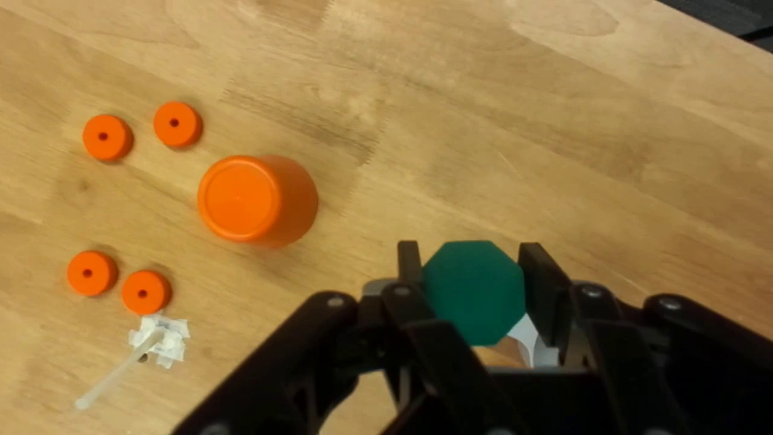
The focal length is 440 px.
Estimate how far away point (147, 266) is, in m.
0.373
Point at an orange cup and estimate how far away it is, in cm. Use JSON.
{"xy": [240, 199], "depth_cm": 28.7}
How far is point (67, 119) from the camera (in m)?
0.369
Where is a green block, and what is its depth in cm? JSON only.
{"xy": [473, 293], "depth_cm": 15.7}
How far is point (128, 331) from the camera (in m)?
0.375
